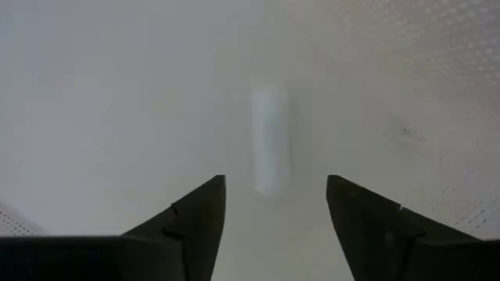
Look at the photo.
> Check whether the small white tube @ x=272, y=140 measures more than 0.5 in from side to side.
yes
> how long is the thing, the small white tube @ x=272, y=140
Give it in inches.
4 in
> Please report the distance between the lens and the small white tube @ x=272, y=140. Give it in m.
0.20 m
